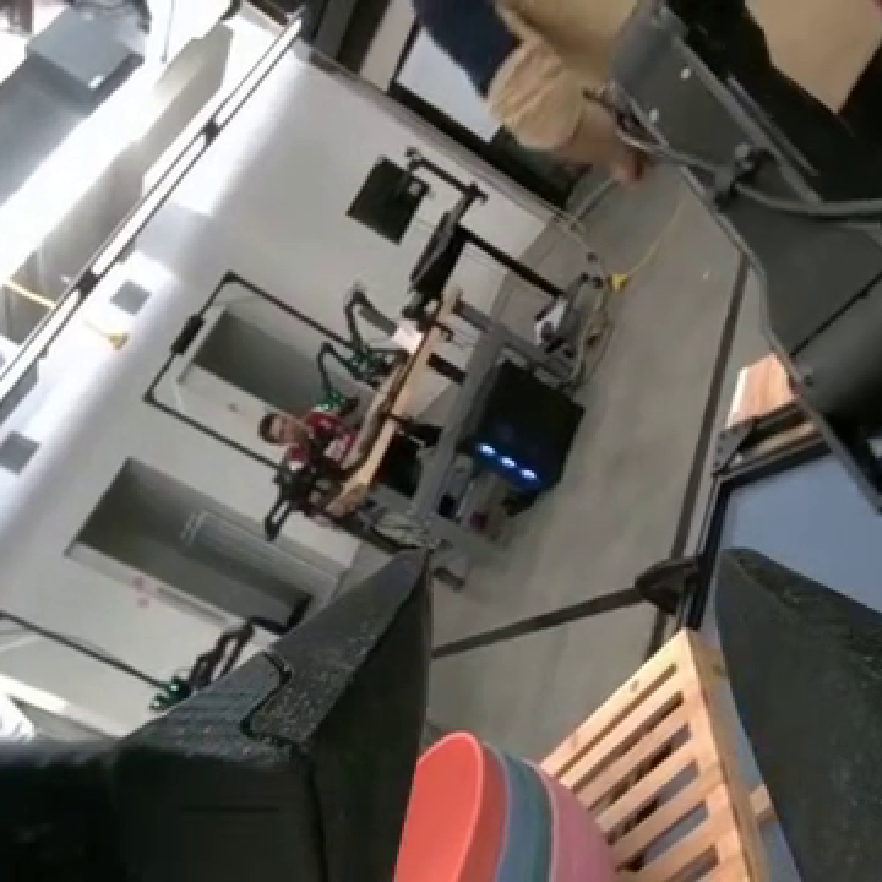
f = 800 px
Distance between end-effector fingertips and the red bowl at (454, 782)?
roughly 32.4 cm

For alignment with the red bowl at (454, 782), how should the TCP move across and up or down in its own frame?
left 3.4 cm, down 23.7 cm

